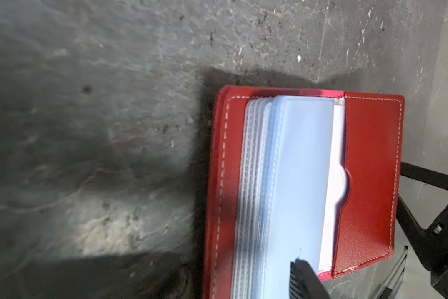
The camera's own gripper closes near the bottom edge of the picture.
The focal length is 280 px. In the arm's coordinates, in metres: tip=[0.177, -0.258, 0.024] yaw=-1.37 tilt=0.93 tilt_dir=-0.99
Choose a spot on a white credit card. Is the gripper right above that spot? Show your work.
White credit card: pixel (334, 199)
Going straight down, the gripper lands at: (231, 280)
Gap right in the image ≈ 0.067 m
Gap up in the image ≈ 0.009 m
Image right, in the arm's axes = (cos(yaw), sin(yaw)) = (cos(-1.37), sin(-1.37)) = (0.199, -0.980)
Image up, in the arm's axes = (-sin(yaw), cos(yaw)) = (0.980, 0.199)
Move = gap right × image right + gap up × image up = 0.067 × (0.199, -0.980) + 0.009 × (0.980, 0.199) = (0.022, -0.064) m
New position = tip + move = (0.177, -0.258) + (0.022, -0.064) = (0.199, -0.322) m
Length of the move = √(0.022² + (-0.064)²) = 0.068 m
Lined up (within 0.02 m)? 0.068 ≥ 0.02, so no
